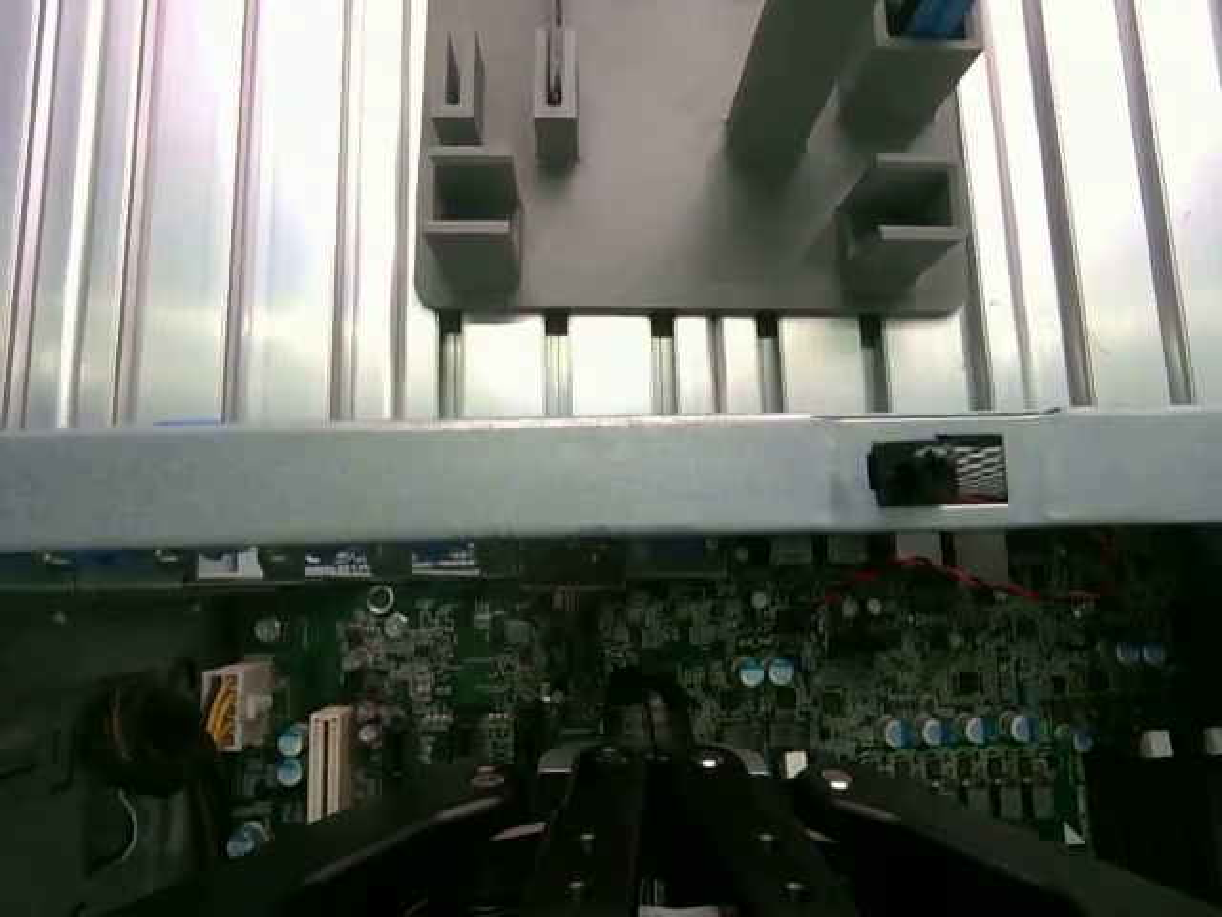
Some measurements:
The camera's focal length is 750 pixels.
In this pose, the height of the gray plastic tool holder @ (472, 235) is 4.6 centimeters.
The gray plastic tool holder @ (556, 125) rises 3.2 centimeters from the table.
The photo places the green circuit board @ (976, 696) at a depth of 24.6 centimeters.
